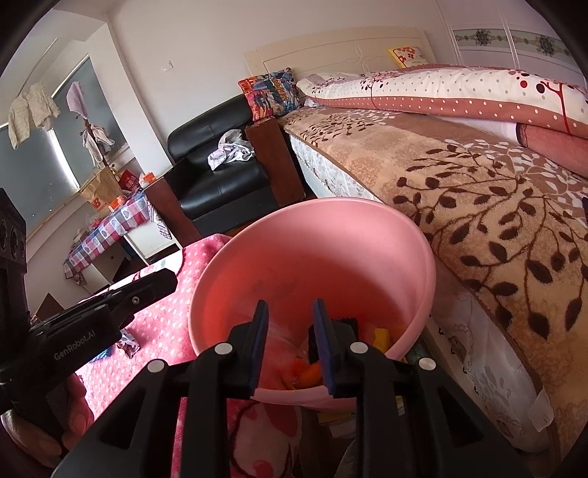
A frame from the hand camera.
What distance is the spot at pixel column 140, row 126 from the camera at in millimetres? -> 1365 millimeters
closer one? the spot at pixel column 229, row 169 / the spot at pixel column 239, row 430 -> the spot at pixel column 239, row 430
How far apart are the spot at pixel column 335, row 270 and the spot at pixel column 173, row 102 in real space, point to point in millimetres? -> 1963 millimeters
